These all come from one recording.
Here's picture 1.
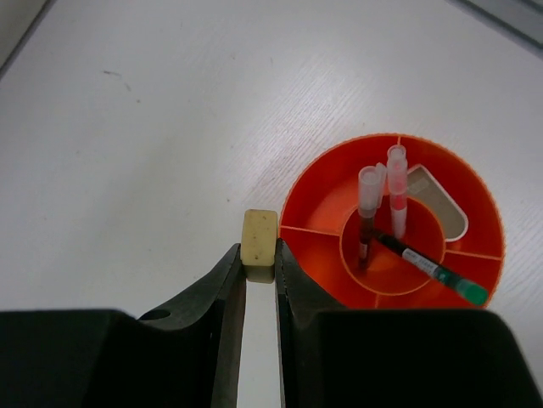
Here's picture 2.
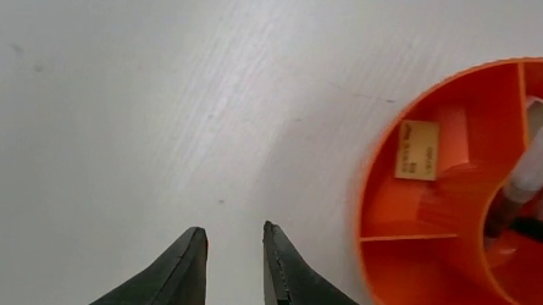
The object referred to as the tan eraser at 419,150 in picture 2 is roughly 31 mm long.
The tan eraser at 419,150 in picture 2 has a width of 22 mm.
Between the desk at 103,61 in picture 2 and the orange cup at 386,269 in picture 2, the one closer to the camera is the orange cup.
